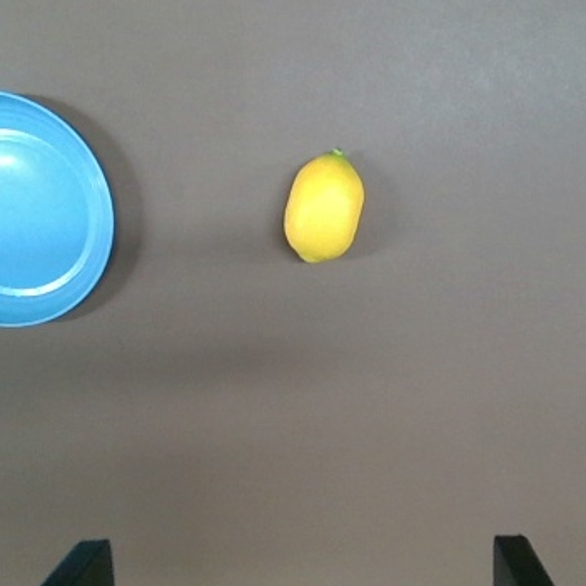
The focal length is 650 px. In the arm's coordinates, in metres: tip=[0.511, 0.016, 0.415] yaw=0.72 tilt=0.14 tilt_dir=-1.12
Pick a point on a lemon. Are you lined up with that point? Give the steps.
Lemon: at (323, 209)
Spot straight below the gripper: (348, 262)
Error right in the image ≈ -0.017 m
Error up in the image ≈ 0.052 m
Image right, in the arm's axes = (cos(yaw), sin(yaw)) = (cos(0.72), sin(0.72)) = (0.752, 0.659)
Image up, in the arm's axes = (-sin(yaw), cos(yaw)) = (-0.659, 0.752)
Move = error right * image right + error up * image up = -0.017 * (0.752, 0.659) + 0.052 * (-0.659, 0.752) = (-0.047, 0.028) m
Target = tip + move = (0.511, 0.016) + (-0.047, 0.028) = (0.464, 0.044) m
Length of the move = sqrt((-0.047)^2 + 0.028^2) = 0.055 m
Lined up (within 0.02 m)? 0.055 >= 0.02, so no
